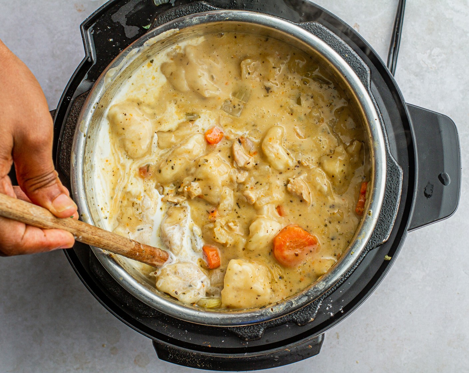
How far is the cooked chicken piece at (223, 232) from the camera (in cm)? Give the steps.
Edge pixels: (214, 223), (232, 243)
Physical span ≈ 2.3 cm
Apparent span = √((232 − 214)² + (243 − 223)²) = 27 px
Focal length ≈ 750 px
Depth = focal length × physical span ÷ apparent span = 750 × 2.3 ÷ 27 = 63.9 cm
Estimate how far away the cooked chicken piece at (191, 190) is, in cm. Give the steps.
Edge pixels: (178, 190), (201, 190)
Physical span ≈ 2.0 cm
Apparent span = 201 − 178 = 23 px
Depth = focal length × physical span ÷ apparent span = 750 × 2.0 ÷ 23 = 65.2 cm
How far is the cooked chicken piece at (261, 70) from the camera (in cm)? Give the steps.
Edge pixels: (240, 66), (286, 66)
Physical span ≈ 4.0 cm
Apparent span = 286 − 240 = 46 px
Depth = focal length × physical span ÷ apparent span = 750 × 4.0 ÷ 46 = 65.2 cm
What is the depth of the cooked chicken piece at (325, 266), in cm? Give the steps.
Edge pixels: (332, 257), (315, 274)
Physical span ≈ 2.1 cm
Apparent span = √((332 − 315)² + (274 − 257)²) = 24 px
Depth = focal length × physical span ÷ apparent span = 750 × 2.1 ÷ 24 = 65.6 cm
